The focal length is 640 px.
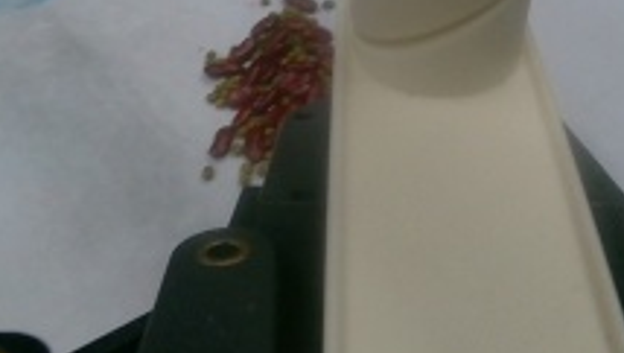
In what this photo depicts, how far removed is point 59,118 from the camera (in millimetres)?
259

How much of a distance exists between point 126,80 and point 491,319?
23.0cm

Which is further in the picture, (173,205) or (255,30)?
(255,30)

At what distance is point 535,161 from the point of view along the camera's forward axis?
0.269ft

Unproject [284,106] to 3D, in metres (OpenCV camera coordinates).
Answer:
(-0.011, -0.028, 0.254)

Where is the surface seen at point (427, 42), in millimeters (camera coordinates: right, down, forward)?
(17, -19, 89)

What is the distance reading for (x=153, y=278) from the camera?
21.5 cm

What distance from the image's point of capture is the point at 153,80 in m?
0.269

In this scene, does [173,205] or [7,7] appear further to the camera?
[7,7]

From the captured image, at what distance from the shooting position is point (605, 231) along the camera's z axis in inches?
3.02

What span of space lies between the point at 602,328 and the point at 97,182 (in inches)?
8.07

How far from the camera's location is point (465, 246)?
7.5 centimetres

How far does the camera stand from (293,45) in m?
0.275

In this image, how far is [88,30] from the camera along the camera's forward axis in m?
0.289

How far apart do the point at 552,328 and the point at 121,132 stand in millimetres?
213

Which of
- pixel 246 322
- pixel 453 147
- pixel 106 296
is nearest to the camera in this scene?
pixel 246 322

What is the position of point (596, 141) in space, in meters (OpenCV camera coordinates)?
(0.112, -0.014, 0.241)

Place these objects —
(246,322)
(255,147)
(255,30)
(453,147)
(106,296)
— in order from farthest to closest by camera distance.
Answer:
(255,30), (255,147), (106,296), (453,147), (246,322)

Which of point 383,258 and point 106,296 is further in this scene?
point 106,296

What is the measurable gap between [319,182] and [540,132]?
0.031 meters

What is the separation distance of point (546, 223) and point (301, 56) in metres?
0.206

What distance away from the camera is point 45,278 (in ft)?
0.712

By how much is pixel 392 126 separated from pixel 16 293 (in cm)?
17.0
